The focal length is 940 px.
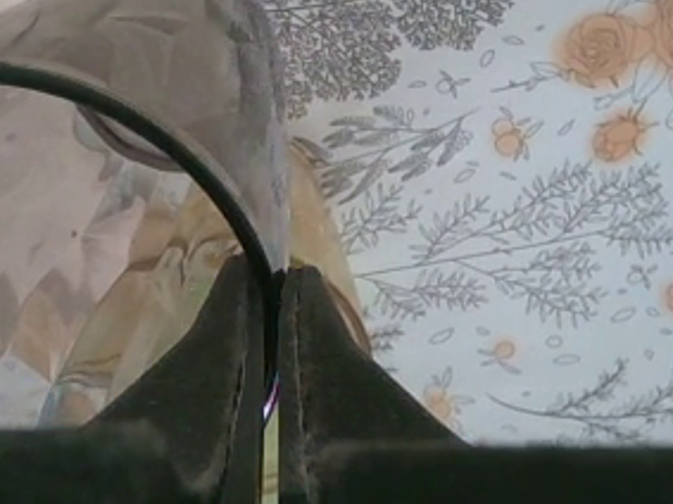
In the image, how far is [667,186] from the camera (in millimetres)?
398

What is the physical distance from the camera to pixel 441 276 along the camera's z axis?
1.353ft

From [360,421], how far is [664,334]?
372 mm

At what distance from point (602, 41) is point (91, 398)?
0.268 meters

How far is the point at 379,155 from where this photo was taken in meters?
0.387

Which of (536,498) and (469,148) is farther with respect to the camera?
(469,148)

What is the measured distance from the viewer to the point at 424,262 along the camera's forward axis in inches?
16.11

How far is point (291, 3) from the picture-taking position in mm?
359

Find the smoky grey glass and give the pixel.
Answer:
[3,191]

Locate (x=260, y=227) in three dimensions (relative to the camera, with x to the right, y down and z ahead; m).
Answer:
(-0.011, -0.004, 0.137)

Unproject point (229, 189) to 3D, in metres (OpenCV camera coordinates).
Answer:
(-0.015, -0.009, 0.133)

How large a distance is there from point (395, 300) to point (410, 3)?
0.130m

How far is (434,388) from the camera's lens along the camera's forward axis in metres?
0.436

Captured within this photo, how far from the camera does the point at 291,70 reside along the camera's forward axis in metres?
0.370

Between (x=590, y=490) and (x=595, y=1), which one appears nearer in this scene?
(x=590, y=490)

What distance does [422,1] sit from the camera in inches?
14.20

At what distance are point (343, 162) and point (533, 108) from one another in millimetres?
81

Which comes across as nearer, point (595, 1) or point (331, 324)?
point (331, 324)
